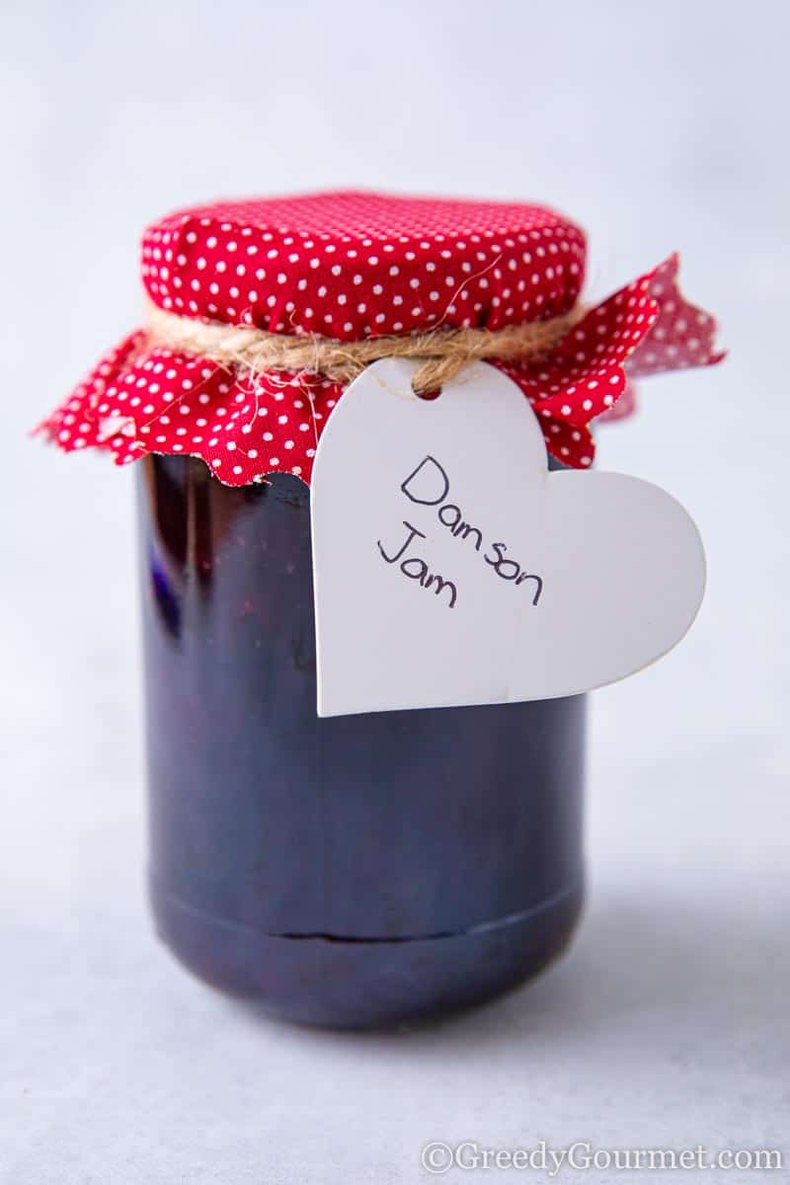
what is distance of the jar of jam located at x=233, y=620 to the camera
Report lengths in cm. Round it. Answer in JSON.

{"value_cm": 39}

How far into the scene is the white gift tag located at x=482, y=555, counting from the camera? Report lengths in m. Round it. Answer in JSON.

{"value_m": 0.37}

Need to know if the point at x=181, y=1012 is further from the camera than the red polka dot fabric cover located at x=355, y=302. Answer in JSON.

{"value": true}

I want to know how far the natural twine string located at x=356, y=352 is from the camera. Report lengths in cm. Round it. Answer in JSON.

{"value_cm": 37}

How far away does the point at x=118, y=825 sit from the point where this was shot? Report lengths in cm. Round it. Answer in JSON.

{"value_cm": 49}

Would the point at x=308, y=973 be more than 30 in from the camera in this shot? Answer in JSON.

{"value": false}

